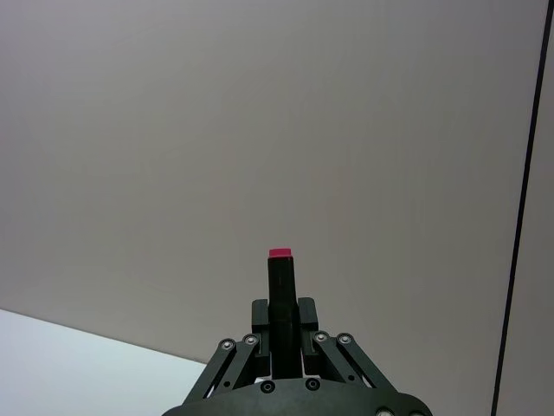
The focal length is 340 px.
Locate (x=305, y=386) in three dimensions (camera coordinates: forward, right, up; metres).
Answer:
(0.104, 0.009, -0.055)

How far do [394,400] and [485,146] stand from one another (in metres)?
0.279

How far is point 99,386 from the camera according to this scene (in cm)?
42.8

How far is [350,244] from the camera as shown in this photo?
1.204 ft

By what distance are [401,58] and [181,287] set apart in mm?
385

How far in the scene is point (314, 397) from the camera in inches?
3.88

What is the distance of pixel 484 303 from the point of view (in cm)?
32.6

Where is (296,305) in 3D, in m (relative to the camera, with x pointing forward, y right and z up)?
(0.154, 0.009, -0.044)

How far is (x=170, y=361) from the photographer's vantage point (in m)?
0.482

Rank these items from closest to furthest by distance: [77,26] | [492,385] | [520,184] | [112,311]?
[520,184] → [492,385] → [77,26] → [112,311]

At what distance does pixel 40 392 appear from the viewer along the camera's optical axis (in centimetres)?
41.8

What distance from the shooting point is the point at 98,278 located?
53.2 centimetres

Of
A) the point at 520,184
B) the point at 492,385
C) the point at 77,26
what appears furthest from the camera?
the point at 77,26

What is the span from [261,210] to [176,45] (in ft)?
0.717

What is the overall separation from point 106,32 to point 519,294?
548mm

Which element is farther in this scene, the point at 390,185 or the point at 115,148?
the point at 115,148

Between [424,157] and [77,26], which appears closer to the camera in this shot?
[424,157]

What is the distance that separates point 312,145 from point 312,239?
0.342ft

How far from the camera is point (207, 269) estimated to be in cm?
44.9

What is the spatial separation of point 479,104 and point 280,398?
30.3cm

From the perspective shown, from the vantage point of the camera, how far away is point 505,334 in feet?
1.064

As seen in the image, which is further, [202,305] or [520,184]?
[202,305]

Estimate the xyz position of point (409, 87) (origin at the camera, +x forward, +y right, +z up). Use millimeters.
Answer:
(315, 125, 113)
